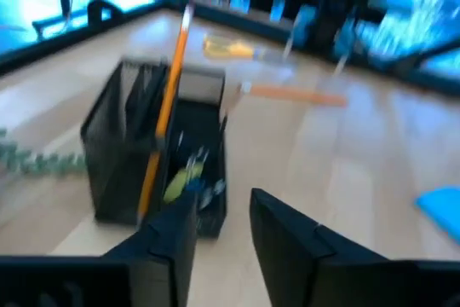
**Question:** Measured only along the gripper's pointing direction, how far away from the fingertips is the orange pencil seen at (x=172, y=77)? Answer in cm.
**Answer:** Looks like 13.0 cm.

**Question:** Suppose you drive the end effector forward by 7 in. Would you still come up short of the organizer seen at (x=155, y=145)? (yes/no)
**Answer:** No

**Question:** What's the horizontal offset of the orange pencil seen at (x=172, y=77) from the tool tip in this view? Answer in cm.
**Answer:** Close to 2.6 cm to the left.

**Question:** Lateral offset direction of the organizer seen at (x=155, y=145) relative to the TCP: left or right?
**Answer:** My answer: left.

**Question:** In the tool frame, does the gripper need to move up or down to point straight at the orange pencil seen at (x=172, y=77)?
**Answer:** It's up.

